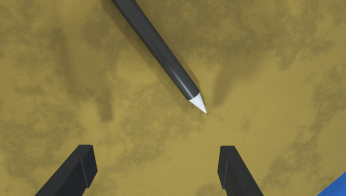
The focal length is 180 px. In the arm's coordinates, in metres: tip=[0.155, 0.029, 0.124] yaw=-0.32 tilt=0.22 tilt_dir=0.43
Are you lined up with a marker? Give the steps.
Marker: at (159, 50)
Going straight down, the gripper lands at: (153, 131)
Gap right in the picture ≈ 0.006 m
Gap up in the picture ≈ 0.071 m
Picture right, in the arm's axes = (cos(yaw), sin(yaw)) = (cos(-0.32), sin(-0.32)) = (0.949, -0.315)
Picture up, in the arm's axes = (-sin(yaw), cos(yaw)) = (0.315, 0.949)
Move = gap right × picture right + gap up × picture up = 0.006 × (0.949, -0.315) + 0.071 × (0.315, 0.949) = (0.028, 0.065) m
New position = tip + move = (0.155, 0.029) + (0.028, 0.065) = (0.183, 0.094) m
Length of the move = √(0.028² + 0.065²) = 0.071 m
Lined up (within 0.02 m)? 0.071 ≥ 0.02, so no
